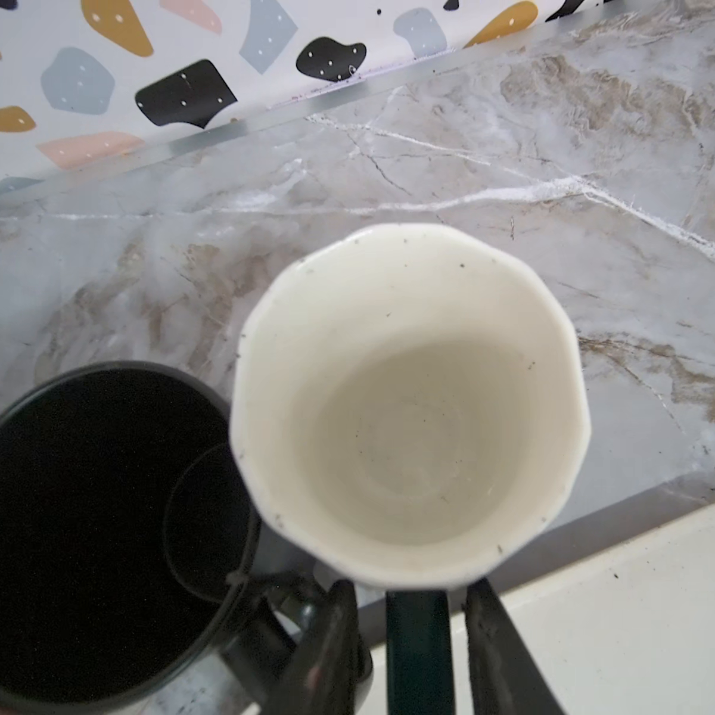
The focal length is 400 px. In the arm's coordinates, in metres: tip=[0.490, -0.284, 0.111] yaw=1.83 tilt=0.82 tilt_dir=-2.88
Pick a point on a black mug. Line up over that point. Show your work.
Black mug: at (71, 621)
Where the gripper would land: (411, 608)
Offset right in the picture: about -0.100 m
Offset up in the picture: about -0.006 m
Picture right, in the arm's axes = (cos(yaw), sin(yaw)) = (cos(1.83), sin(1.83)) = (-0.256, 0.967)
Picture up, in the arm's axes = (-sin(yaw), cos(yaw)) = (-0.967, -0.256)
Move = offset right * picture right + offset up * picture up = -0.100 * (-0.256, 0.967) + (-0.006) * (-0.967, -0.256) = (0.031, -0.095) m
Target = tip + move = (0.490, -0.284) + (0.031, -0.095) = (0.521, -0.379) m
Length of the move = sqrt(0.031^2 + (-0.095)^2) = 0.100 m
Lined up to begin with (within 0.02 m)? 0.100 >= 0.02, so no
